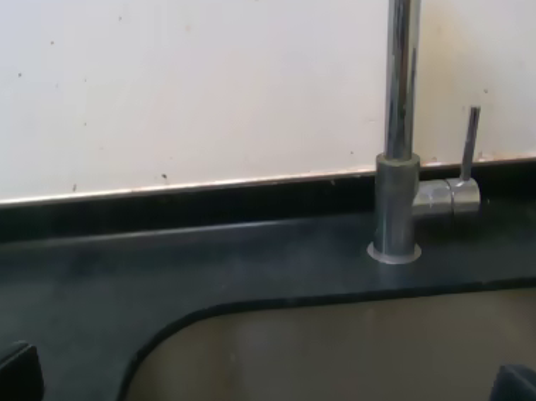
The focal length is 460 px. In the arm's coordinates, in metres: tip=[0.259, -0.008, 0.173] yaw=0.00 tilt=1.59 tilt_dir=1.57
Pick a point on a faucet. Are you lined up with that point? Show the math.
Faucet: at (398, 113)
Where the gripper would land if lowered straight down: below the picture
Error right in the picture ≈ 0.097 m
Error up in the picture ≈ 0.301 m
Picture right, in the arm's axes = (cos(yaw), sin(yaw)) = (cos(0.00), sin(0.00)) = (1.000, 0.000)
Picture up, in the arm's axes = (-sin(yaw), cos(yaw)) = (0.000, 1.000)
Move = error right * picture right + error up * picture up = 0.097 * (1.000, 0.000) + 0.301 * (0.000, 1.000) = (0.097, 0.301) m
Goal = tip + move = (0.259, -0.008) + (0.097, 0.301) = (0.356, 0.293) m
Distance to move = sqrt(0.097^2 + 0.301^2) = 0.316 m
Lined up (within 0.02 m)? 0.316 >= 0.02, so no
